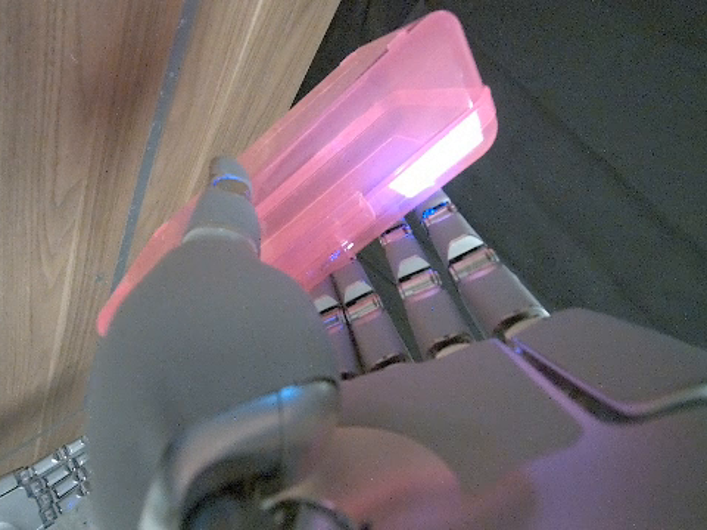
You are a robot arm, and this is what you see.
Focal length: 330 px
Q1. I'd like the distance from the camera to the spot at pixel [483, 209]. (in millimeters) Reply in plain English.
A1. About 668 mm from the camera.

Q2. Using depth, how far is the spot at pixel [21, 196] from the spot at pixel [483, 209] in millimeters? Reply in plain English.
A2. The distance is about 690 mm.

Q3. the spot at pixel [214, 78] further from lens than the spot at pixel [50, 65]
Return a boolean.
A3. true

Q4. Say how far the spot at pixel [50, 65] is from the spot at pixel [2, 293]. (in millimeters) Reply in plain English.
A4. Somewhere around 256 mm.

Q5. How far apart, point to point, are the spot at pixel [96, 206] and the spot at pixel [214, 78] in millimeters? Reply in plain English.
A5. About 211 mm, straight-line.

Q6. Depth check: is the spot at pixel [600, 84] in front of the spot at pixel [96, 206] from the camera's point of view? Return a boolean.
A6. false

